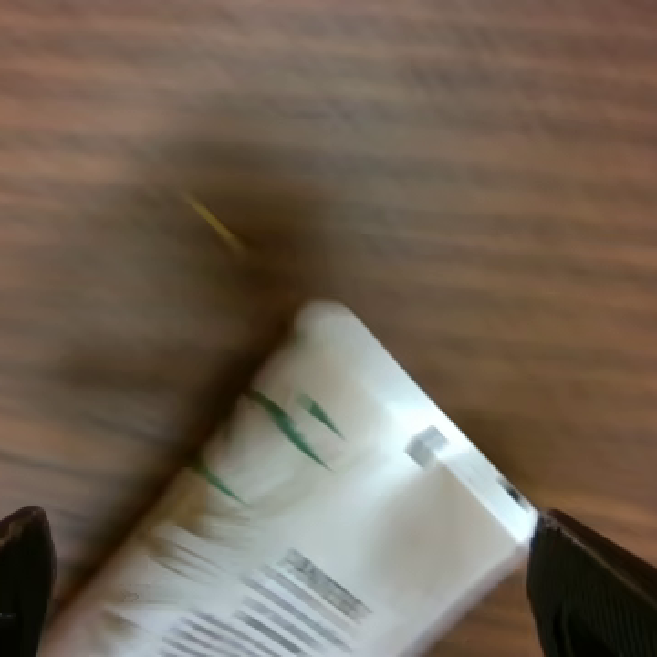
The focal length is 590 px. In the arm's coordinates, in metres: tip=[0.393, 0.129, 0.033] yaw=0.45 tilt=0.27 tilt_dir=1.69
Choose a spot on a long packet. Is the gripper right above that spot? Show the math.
Long packet: pixel (340, 526)
Going straight down, the gripper lands at: (274, 455)
Gap right in the picture ~ 0.015 m
Gap up in the picture ~ -0.017 m
Picture right, in the arm's axes = (cos(yaw), sin(yaw)) = (cos(0.45), sin(0.45)) = (0.900, 0.435)
Picture up, in the arm's axes = (-sin(yaw), cos(yaw)) = (-0.435, 0.900)
Move = gap right * picture right + gap up * picture up = 0.015 * (0.900, 0.435) + (-0.017) * (-0.435, 0.900) = (0.021, -0.009) m
Target = tip + move = (0.393, 0.129) + (0.021, -0.009) = (0.414, 0.120) m
Distance to move = sqrt(0.021**2 + (-0.009)**2) = 0.023 m
Lined up (within 0.02 m)? 0.023 >= 0.02, so no
